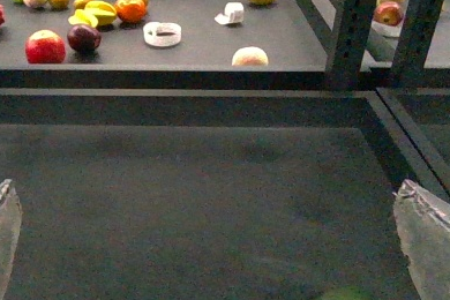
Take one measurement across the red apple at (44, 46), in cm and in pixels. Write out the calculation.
Physical size ~ 9.1 cm
Endpoints: (25, 46), (65, 46)
Size in the image = 65 - 25 = 40 px
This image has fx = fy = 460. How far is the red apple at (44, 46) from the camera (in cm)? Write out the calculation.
Distance = focal length * physical size / size in the image = 460 * 9.1 / 40 = 104.7 cm
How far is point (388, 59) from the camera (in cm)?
107.8
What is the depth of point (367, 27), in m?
0.838
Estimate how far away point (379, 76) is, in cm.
94.1
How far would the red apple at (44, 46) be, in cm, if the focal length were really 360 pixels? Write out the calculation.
Distance = focal length * physical size / size in the image = 360 * 9.1 / 40 = 81.9 cm
